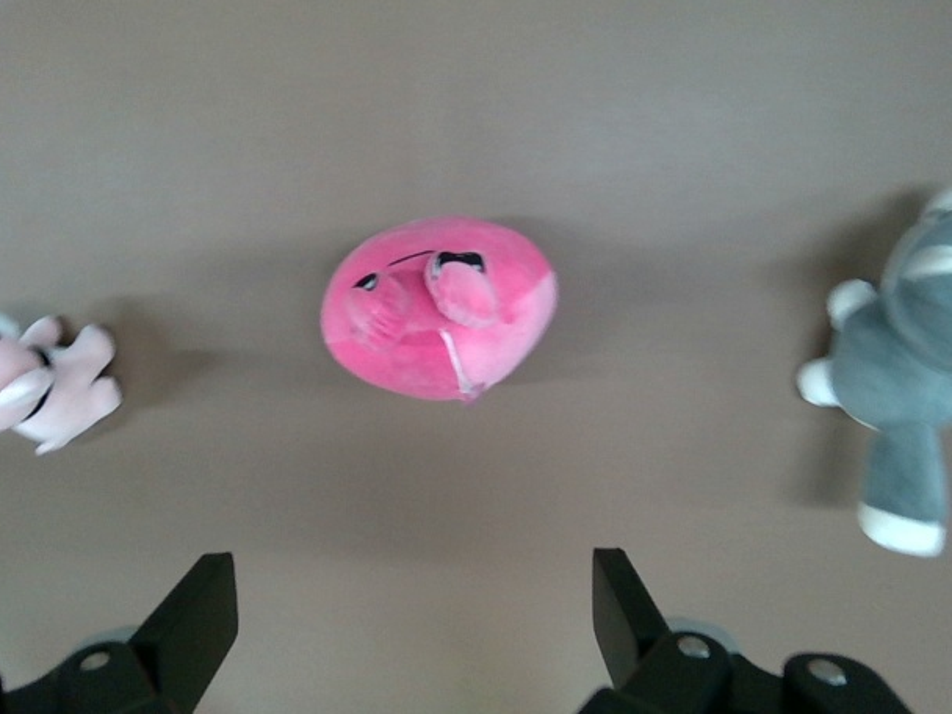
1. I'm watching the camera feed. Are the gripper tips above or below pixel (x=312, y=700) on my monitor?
Above.
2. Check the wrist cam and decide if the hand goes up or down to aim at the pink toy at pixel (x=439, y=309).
Up.
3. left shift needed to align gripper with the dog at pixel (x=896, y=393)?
No.
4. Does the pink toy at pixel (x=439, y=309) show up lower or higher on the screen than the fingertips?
Higher.
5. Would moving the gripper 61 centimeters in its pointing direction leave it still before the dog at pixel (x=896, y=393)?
No.
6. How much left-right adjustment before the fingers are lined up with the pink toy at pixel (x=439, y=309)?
Right: 0.3 centimeters.
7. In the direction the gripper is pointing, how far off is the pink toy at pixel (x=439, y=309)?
Roughly 24.3 centimeters.
